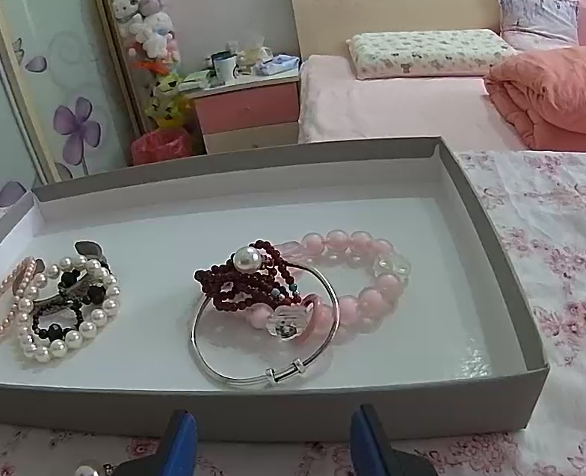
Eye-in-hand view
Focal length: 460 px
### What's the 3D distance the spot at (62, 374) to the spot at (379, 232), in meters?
Approx. 0.192 meters.

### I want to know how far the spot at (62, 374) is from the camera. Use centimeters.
Approx. 20.4 centimeters.

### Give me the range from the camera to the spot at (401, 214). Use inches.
Approx. 11.1 inches.

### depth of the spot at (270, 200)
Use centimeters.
Approx. 31.5 centimeters.

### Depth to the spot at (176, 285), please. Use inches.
Approx. 9.9 inches.

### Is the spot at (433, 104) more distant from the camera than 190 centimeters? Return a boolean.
False

